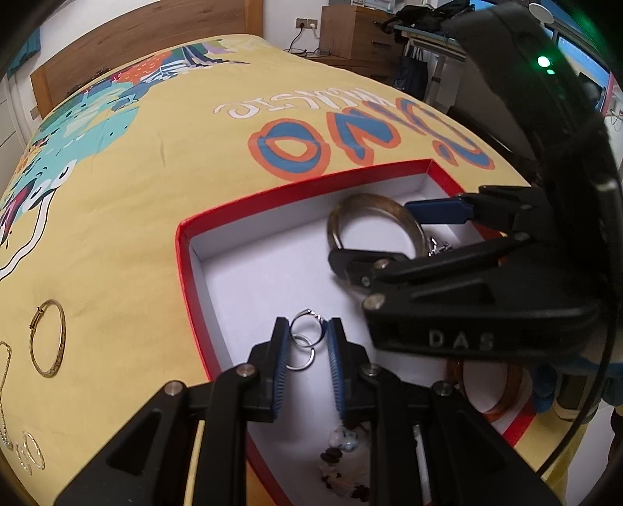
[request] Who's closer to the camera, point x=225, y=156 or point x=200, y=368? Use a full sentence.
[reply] Out of point x=225, y=156 and point x=200, y=368, closest to the camera is point x=200, y=368.
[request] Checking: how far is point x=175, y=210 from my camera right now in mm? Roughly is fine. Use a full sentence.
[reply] In camera coordinates, point x=175, y=210 has a depth of 164 mm.
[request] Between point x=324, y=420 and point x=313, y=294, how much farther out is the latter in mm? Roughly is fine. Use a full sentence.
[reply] The additional distance from the camera to point x=313, y=294, beyond point x=324, y=420, is 37 mm.
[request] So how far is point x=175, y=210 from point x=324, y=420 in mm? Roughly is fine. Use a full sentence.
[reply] The 3D distance between point x=175, y=210 and point x=324, y=420 comes to 177 mm.
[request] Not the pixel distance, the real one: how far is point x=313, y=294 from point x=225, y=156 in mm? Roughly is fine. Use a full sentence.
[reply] The vector from point x=313, y=294 to point x=225, y=156 has a length of 161 mm.
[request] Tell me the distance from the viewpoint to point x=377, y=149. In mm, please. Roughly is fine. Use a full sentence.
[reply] The estimated depth of point x=377, y=149 from the camera is 227 mm.
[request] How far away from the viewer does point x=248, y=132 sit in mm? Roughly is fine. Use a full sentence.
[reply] The depth of point x=248, y=132 is 233 mm.
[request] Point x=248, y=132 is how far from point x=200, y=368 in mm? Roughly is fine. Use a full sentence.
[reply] The 3D distance between point x=200, y=368 and point x=248, y=132 comes to 236 mm.
